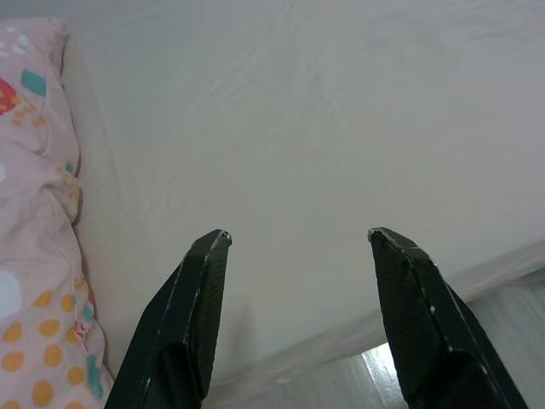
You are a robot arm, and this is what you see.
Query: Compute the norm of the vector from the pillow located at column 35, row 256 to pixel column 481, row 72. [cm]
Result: 49.5 cm
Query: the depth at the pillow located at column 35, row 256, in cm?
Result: 29.6 cm
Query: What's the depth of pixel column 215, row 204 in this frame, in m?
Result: 0.368 m
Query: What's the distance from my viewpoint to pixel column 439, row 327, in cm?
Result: 6.9 cm
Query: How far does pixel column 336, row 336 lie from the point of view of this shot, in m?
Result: 0.312 m
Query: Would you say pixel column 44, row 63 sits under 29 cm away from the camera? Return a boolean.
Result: false
